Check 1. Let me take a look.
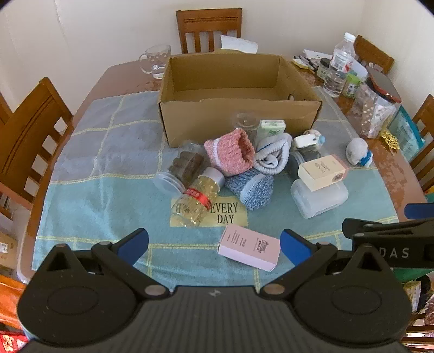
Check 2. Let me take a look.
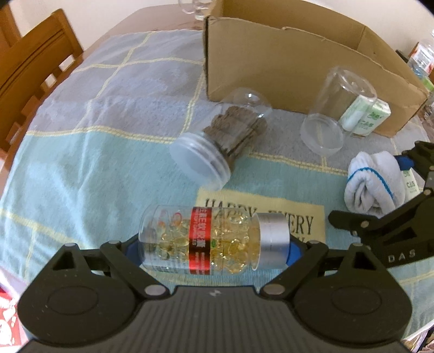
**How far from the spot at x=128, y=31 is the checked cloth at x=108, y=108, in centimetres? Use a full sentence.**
The distance of the checked cloth at x=108, y=108 from the spot at x=128, y=31 is about 30.6 centimeters.

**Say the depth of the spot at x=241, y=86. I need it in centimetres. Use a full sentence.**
From the lens, the spot at x=241, y=86 is about 19.9 centimeters away.

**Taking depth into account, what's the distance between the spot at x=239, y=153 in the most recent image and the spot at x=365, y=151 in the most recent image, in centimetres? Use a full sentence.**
Measured point to point, the spot at x=239, y=153 in the most recent image and the spot at x=365, y=151 in the most recent image are 17.7 centimeters apart.

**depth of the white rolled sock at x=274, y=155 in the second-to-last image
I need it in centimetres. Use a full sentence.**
Along the camera's viewing axis, the white rolled sock at x=274, y=155 in the second-to-last image is 31.7 centimeters out.

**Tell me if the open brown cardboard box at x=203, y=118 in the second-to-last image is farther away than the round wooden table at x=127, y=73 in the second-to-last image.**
no

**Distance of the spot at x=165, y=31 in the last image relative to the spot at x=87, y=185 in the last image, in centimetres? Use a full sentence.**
The straight-line distance between the spot at x=87, y=185 in the last image and the spot at x=165, y=31 in the last image is 36.4 centimeters.

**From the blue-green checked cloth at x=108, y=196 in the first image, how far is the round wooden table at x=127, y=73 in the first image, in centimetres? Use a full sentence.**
A straight line from the blue-green checked cloth at x=108, y=196 in the first image to the round wooden table at x=127, y=73 in the first image would be 51.8 centimeters long.

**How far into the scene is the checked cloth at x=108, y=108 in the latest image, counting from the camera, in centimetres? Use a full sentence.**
The checked cloth at x=108, y=108 in the latest image lies at roughly 21.7 centimeters from the camera.

